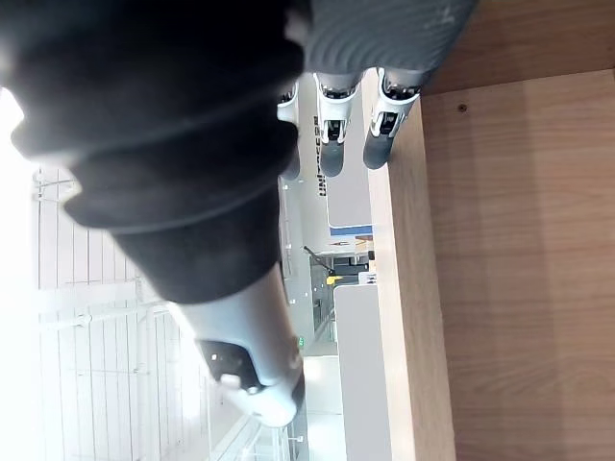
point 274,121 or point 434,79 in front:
point 274,121
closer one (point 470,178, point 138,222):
point 138,222
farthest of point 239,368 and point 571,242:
point 571,242
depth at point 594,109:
29.2 cm
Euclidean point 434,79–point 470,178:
11.2 cm
